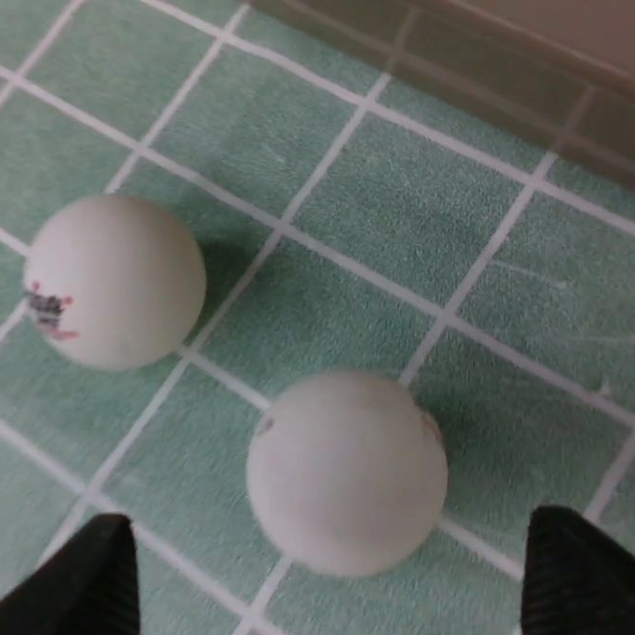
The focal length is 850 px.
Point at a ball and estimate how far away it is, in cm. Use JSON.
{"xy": [345, 452], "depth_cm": 17.2}
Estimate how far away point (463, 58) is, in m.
0.202
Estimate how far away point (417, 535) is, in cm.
17.5
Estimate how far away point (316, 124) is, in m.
0.238
